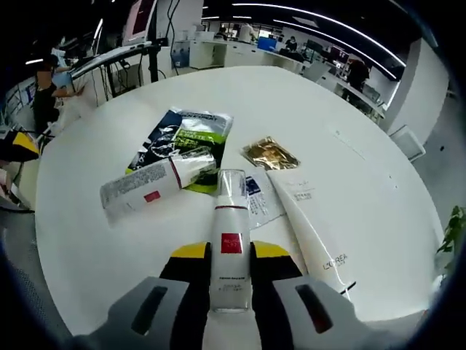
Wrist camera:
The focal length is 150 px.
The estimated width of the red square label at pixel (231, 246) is 0.6 in.
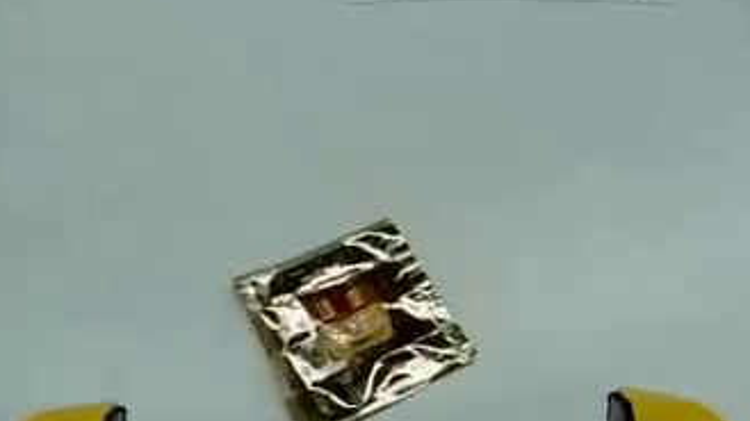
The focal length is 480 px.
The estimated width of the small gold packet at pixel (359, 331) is 2.4 in.
